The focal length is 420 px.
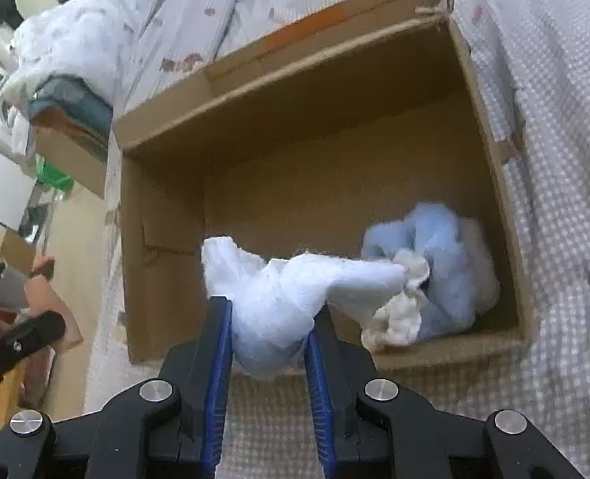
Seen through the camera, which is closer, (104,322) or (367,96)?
(367,96)

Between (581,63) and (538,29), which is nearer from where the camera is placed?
(581,63)

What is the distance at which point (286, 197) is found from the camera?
376 mm

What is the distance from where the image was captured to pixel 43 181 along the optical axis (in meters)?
2.55

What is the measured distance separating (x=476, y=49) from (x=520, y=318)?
0.30m

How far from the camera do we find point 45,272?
1.91m

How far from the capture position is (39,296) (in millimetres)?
254

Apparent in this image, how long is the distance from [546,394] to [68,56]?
0.78 meters

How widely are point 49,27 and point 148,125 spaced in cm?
65.6

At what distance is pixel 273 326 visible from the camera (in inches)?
4.52

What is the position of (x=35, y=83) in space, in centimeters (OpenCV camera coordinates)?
(-44.1, -25.9, 58.7)

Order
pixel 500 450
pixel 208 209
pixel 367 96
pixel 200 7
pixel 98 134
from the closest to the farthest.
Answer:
pixel 500 450 → pixel 367 96 → pixel 208 209 → pixel 98 134 → pixel 200 7

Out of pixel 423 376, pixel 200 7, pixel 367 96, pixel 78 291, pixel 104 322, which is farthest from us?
pixel 78 291

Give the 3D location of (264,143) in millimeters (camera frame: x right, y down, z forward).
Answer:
(-26, -84, 364)

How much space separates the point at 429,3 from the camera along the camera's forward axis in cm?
34.8

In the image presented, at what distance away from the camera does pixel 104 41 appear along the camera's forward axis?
68.2cm

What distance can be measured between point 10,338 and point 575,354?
328 mm

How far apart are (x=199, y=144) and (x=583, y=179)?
31.2cm

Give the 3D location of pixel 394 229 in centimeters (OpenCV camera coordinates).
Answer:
(6.6, -0.6, 27.3)

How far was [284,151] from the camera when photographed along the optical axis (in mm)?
381

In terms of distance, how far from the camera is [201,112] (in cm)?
29.8

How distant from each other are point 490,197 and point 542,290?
3.06 inches

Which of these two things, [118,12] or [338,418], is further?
[118,12]
